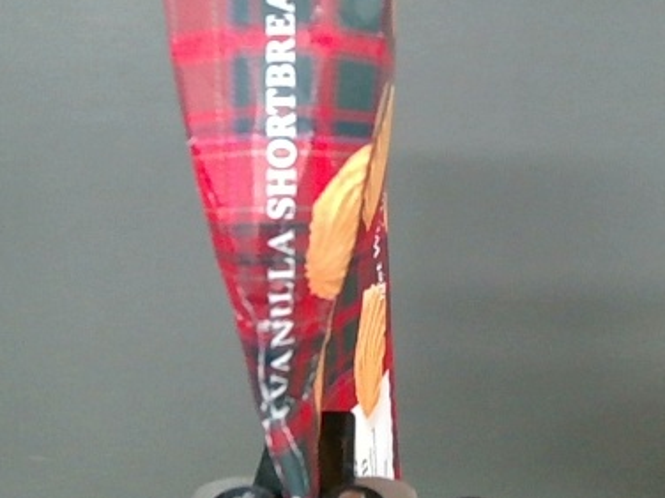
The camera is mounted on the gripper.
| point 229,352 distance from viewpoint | 565 millimetres |
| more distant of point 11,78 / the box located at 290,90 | Point 11,78 |
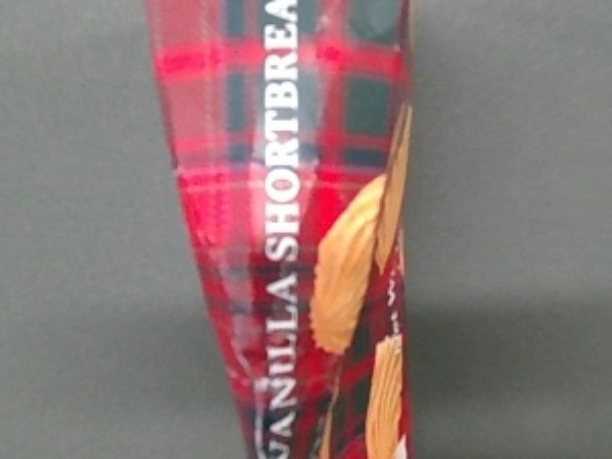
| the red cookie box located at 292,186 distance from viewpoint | 109 millimetres |
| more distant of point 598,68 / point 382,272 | Point 598,68 |
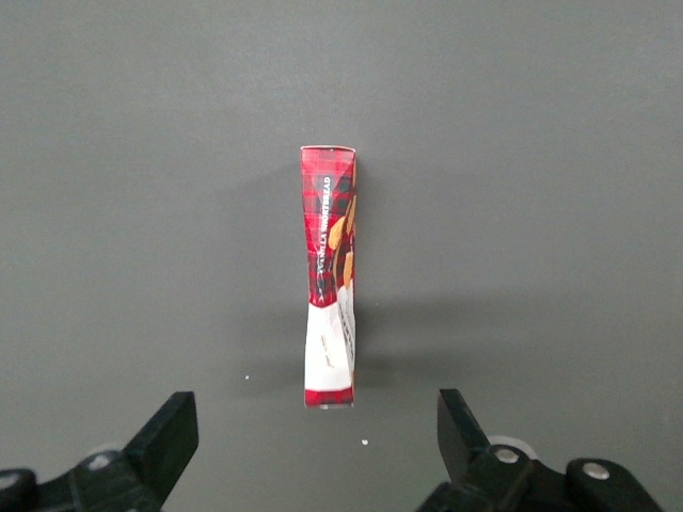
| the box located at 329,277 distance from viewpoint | 322 millimetres |
